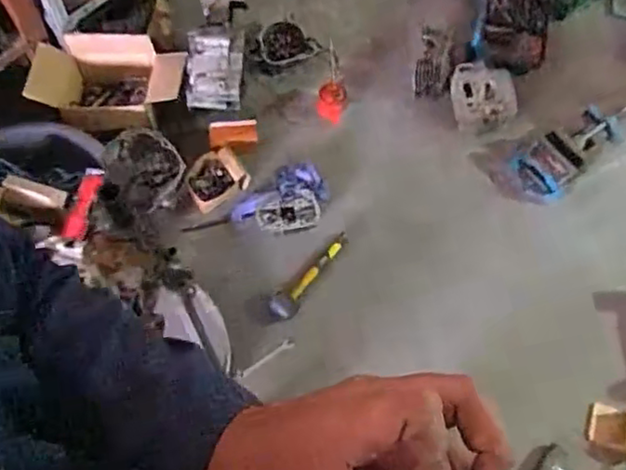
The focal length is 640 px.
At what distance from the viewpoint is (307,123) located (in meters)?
1.910

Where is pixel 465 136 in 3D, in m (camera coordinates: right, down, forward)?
(0.460, -0.301, 2.007)

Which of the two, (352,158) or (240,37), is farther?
(352,158)

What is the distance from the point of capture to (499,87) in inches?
76.75

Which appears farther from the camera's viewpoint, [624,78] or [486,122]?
[624,78]

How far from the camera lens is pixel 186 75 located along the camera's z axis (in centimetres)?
175.8

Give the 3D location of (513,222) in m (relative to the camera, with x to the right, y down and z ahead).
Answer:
(0.578, -0.035, 1.922)

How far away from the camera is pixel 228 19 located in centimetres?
185.8

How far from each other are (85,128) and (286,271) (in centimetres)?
69.1

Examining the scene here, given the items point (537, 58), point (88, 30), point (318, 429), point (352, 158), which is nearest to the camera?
point (318, 429)

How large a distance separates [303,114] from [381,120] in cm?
28.1

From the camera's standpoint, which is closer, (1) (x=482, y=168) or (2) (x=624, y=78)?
(1) (x=482, y=168)

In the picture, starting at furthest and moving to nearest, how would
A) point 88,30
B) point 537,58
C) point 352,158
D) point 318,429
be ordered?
point 352,158, point 537,58, point 88,30, point 318,429

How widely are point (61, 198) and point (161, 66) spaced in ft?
1.501

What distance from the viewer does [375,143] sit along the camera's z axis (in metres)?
2.093

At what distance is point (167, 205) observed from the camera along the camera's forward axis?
69.21 inches

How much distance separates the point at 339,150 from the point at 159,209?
66.9cm

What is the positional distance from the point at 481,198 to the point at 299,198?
55.9 cm

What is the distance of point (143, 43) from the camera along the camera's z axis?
5.698ft

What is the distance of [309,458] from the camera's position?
0.900ft

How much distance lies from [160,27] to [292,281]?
943mm

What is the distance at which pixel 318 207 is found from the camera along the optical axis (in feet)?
5.726

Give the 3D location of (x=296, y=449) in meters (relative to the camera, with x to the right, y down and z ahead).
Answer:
(-0.008, 0.092, 0.277)
